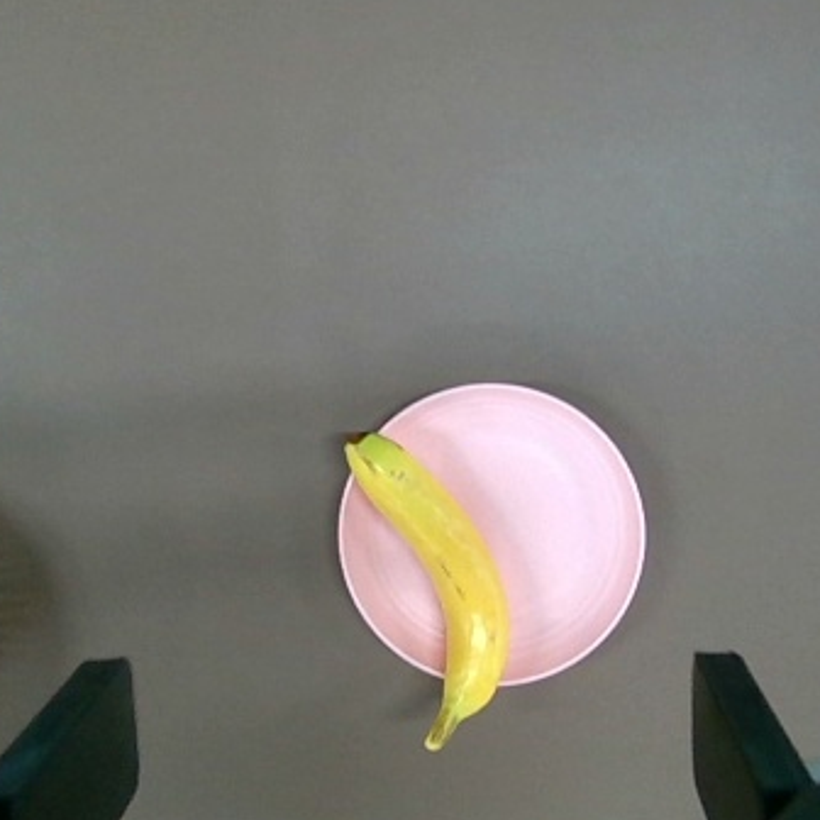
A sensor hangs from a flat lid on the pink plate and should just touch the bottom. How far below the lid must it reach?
16mm.
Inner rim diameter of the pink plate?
183mm.
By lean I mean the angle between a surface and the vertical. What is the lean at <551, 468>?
86°.
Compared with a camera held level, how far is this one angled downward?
81°.
